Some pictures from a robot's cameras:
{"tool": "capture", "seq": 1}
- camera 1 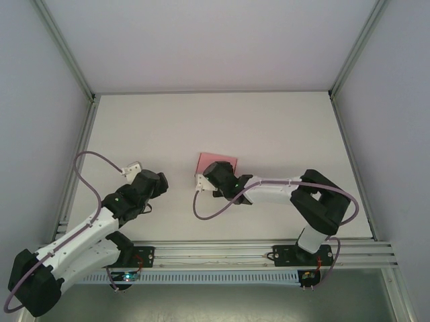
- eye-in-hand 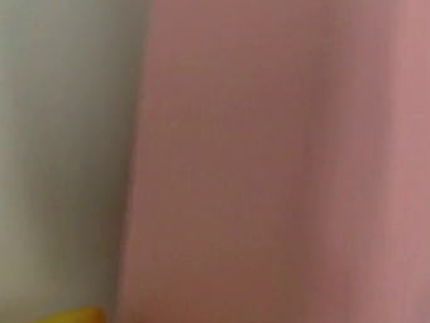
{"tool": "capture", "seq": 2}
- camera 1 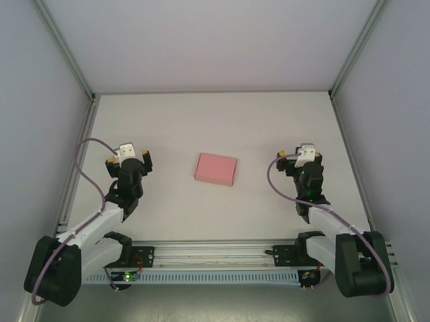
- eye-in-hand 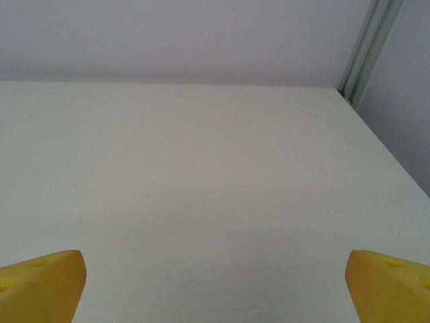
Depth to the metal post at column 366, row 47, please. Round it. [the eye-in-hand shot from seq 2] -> 0.51 meters
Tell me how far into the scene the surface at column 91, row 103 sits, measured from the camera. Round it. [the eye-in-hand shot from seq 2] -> 0.42 meters
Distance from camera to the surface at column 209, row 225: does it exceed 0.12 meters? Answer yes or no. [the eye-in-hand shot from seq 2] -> yes
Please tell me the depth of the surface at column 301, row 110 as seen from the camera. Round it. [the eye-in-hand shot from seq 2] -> 0.44 meters
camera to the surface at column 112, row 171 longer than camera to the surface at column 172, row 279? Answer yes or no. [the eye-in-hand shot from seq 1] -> yes
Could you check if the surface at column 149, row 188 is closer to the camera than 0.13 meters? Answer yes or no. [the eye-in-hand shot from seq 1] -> yes
